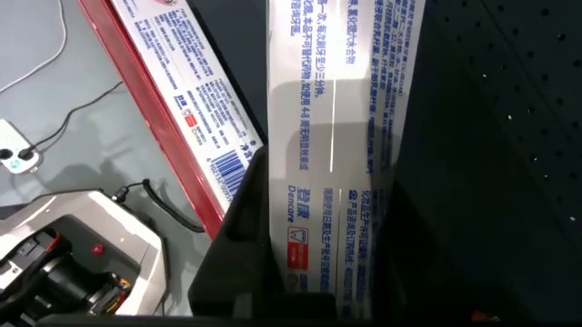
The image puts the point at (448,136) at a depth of 31.0 centimeters.
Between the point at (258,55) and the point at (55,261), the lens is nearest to the point at (258,55).
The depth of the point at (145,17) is 19.6 centimeters.
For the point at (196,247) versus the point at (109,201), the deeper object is the point at (196,247).
